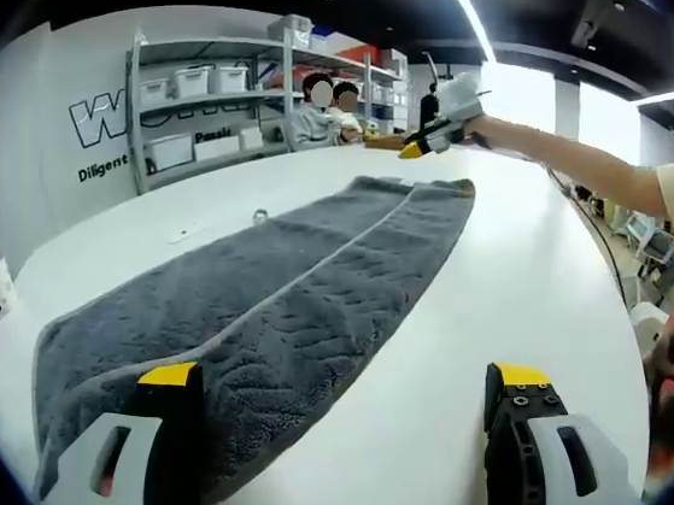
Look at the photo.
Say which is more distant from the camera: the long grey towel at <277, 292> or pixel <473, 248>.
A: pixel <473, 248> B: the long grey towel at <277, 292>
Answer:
A: pixel <473, 248>
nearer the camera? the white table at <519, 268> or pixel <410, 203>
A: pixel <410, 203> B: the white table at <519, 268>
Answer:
B: the white table at <519, 268>
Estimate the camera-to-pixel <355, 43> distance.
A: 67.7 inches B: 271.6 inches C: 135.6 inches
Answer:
C: 135.6 inches
